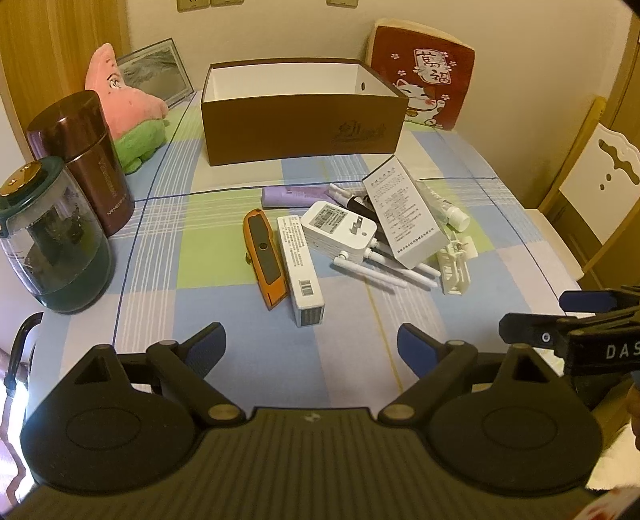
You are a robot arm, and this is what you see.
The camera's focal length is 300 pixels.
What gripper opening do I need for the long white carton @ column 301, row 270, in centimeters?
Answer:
I'd estimate 2.9 centimeters.
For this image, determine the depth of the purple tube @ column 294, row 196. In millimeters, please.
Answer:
404 millimeters, roughly.
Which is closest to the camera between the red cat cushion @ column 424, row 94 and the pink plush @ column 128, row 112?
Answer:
The closer one is the pink plush.
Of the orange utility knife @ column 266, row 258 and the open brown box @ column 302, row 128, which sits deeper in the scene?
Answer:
The farther one is the open brown box.
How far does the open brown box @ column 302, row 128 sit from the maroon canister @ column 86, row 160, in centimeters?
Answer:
Straight line: 32.6 centimeters.
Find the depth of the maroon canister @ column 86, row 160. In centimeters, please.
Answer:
It's 27.0 centimeters away.
